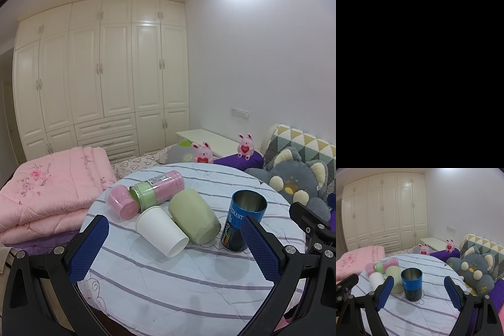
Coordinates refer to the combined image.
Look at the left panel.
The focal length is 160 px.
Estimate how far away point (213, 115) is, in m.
1.760
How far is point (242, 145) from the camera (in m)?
0.964
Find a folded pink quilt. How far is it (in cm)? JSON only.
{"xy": [48, 191], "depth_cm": 70.8}
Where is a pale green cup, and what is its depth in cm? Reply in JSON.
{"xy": [193, 215], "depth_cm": 29.4}
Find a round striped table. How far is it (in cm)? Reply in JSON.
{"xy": [177, 279], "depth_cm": 22.5}
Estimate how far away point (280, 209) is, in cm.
35.1
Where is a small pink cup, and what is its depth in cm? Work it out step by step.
Pixel: (122, 203)
Edges: (110, 188), (135, 215)
Span in the image = √((135 − 110)² + (215 − 188)²) = 37 px
Actual span ≈ 8.7 cm
Distance from the camera = focal length × actual span ÷ span in the image = 160 × 8.7 ÷ 37 = 37.6 cm
